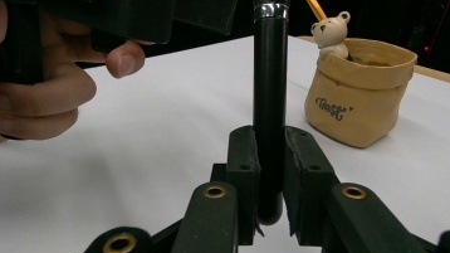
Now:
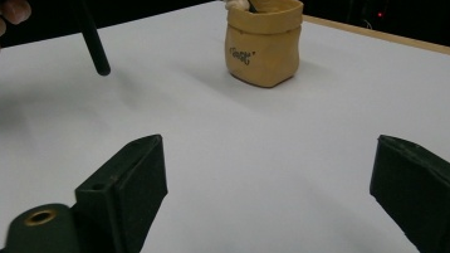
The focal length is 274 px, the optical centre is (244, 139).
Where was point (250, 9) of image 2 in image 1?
[348, 57]
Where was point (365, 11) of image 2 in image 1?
[411, 44]
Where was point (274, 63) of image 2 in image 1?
[373, 122]
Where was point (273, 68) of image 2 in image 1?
[371, 127]
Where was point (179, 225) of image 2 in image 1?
out of view
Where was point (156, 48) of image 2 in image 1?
[219, 83]
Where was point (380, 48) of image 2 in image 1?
out of view
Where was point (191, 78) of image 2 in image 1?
hidden
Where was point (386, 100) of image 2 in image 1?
out of view
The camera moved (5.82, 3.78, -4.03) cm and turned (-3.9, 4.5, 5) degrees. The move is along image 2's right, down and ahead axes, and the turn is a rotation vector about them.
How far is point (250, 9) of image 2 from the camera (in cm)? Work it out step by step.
Match in image 1: (348, 57)
Lens distortion: small
With the camera's turn undone = (348, 57) rotated by (3.9, -4.5, -5) degrees = (318, 31)
Shift in x = 318 − 250 = 68 px
Pixels from centre = 318 − 244 = 74 px
Depth = (focal length × move right − pixels from centre × move ahead) / shift = (274 × 5.82 − 74 × (-4.03)) / 68 = (1594.68 − (-298.22)) / 68 = 1892.9 / 68 = 27.8 cm
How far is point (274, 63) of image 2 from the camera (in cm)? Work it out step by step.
Match in image 1: (373, 122)
Lens distortion: small
With the camera's turn undone = (373, 122) rotated by (3.9, -4.5, -5) degrees = (346, 94)
Shift in x = 346 − 274 = 72 px
Pixels from centre = 346 − 244 = 102 px
Depth = (focal length × move right − pixels from centre × move ahead) / shift = (274 × 5.82 − 102 × (-4.03)) / 72 = (1594.68 − (-411.06)) / 72 = 2005.74 / 72 = 27.9 cm
